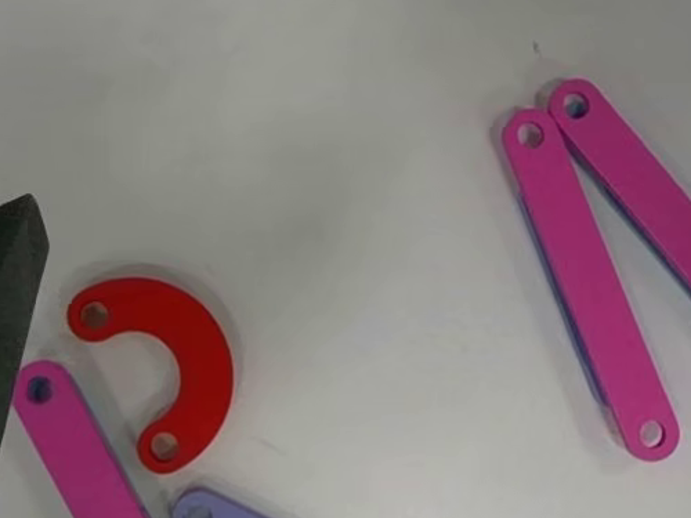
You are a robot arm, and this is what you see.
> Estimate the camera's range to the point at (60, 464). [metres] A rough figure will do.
~0.29 m.
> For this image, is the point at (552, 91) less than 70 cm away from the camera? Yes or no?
Yes.
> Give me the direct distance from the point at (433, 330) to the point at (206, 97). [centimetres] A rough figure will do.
~11 cm.
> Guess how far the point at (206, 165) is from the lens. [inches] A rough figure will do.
~12 in.
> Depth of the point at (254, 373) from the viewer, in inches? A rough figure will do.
~12 in.
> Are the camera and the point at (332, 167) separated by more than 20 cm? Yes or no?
Yes.
